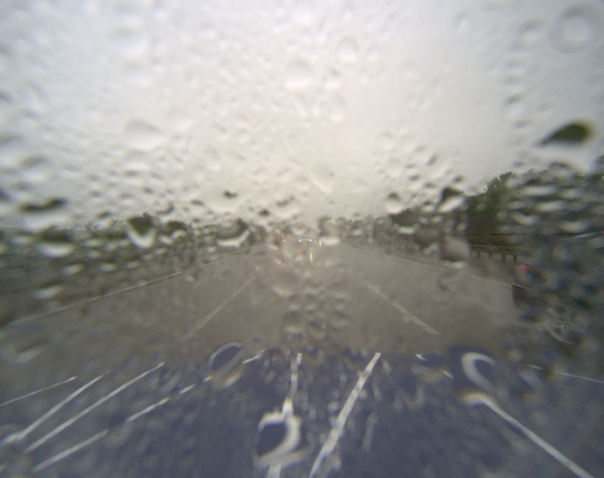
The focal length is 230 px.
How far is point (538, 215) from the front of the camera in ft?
90.6

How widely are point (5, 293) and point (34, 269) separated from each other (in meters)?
1.21

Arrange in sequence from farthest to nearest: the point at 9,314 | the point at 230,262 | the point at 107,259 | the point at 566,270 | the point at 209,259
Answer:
the point at 209,259 > the point at 230,262 > the point at 107,259 > the point at 9,314 > the point at 566,270

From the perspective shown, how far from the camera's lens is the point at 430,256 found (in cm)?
1474

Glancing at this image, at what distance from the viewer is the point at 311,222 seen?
3.51 metres

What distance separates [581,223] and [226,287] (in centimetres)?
3474

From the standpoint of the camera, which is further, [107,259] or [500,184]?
[500,184]

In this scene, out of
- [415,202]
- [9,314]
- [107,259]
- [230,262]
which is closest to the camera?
[9,314]

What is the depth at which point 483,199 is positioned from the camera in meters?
38.4

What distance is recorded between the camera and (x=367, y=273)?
9.34 metres

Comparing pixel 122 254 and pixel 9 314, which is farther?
pixel 122 254

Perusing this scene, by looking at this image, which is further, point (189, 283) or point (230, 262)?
point (230, 262)

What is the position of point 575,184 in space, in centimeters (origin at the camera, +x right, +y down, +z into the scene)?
(3148, -630, 2682)

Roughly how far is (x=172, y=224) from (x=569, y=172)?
162 ft

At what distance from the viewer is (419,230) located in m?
56.7

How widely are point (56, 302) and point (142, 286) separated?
2.24 m

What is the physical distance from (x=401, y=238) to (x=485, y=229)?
25.7m

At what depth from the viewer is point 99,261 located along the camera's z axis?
1086 centimetres

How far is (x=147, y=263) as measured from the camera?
14.1 meters

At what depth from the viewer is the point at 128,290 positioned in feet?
25.6

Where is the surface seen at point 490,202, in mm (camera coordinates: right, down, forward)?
(30079, -5850, 37127)

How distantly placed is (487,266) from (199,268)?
1286 cm

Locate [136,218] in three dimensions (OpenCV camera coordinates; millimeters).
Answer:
(-19162, -2337, 26432)
